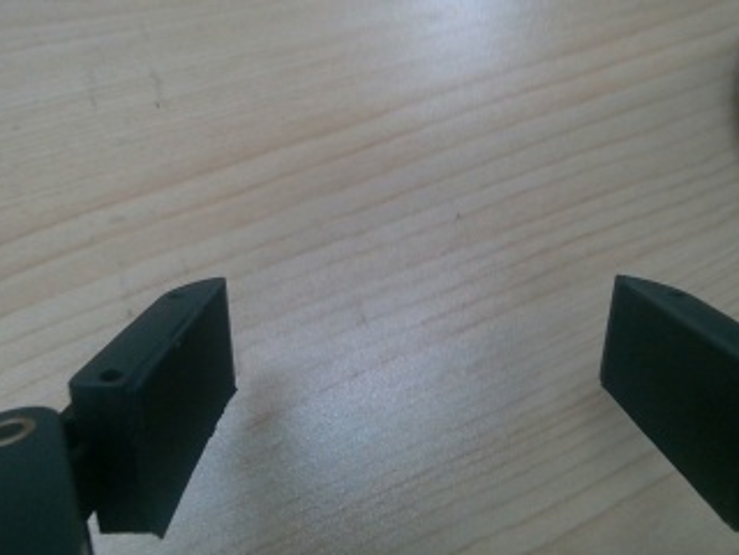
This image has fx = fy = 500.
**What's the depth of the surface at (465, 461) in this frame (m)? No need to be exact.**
~0.12 m

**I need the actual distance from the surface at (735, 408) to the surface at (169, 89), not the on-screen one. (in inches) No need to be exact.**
~7 in

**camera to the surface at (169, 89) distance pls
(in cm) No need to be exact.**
~17 cm

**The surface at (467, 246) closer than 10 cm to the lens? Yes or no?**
No

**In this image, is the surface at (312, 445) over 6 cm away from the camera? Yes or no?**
Yes

